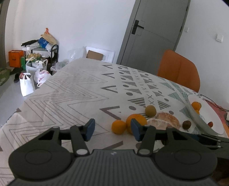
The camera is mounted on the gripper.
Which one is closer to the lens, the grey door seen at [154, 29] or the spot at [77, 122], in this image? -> spot at [77, 122]
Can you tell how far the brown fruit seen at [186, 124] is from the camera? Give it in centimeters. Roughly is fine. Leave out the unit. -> 22
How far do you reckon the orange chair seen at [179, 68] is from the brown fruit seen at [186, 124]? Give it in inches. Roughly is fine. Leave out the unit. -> 27
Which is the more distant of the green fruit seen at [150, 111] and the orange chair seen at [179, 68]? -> orange chair
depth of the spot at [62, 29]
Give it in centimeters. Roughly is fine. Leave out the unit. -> 128
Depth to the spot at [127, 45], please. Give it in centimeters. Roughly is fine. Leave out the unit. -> 147
